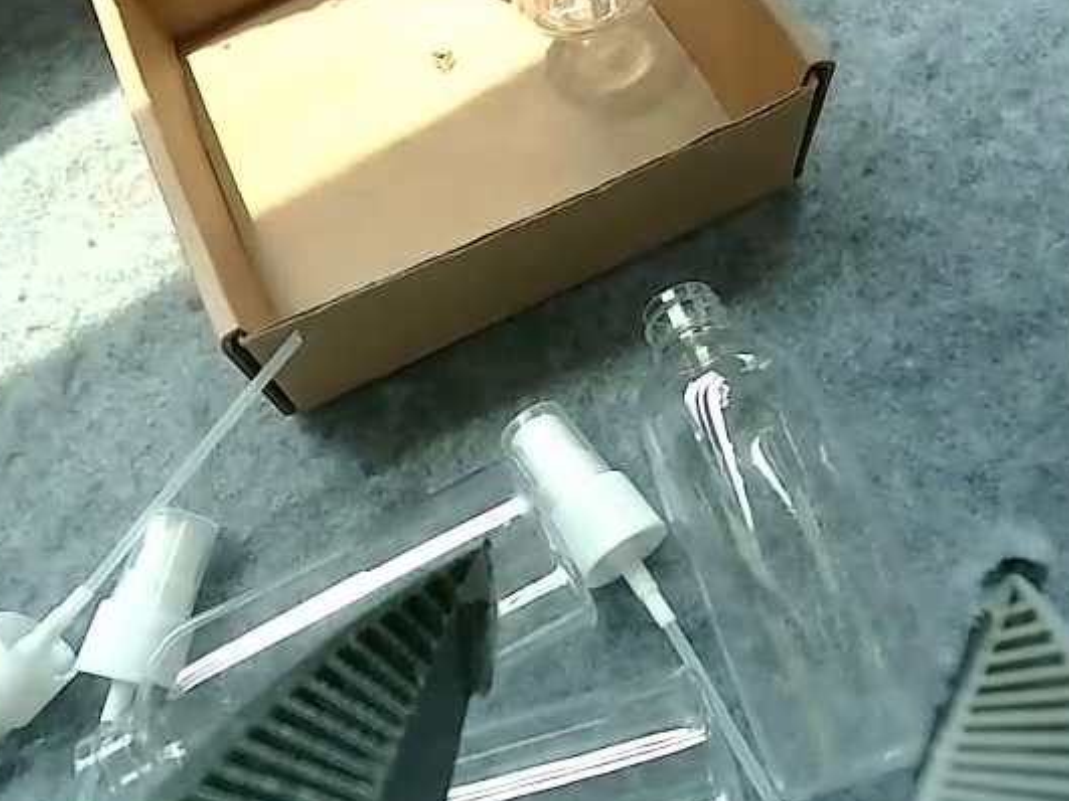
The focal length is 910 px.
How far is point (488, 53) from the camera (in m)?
0.276
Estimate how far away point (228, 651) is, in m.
0.218
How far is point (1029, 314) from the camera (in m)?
0.221
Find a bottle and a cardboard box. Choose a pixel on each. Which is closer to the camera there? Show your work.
Bottle: pixel (761, 492), depth ≈ 21.4 cm
Cardboard box: pixel (389, 166), depth ≈ 26.5 cm
Compare the depths: 21.4 < 26.5
Closer: bottle
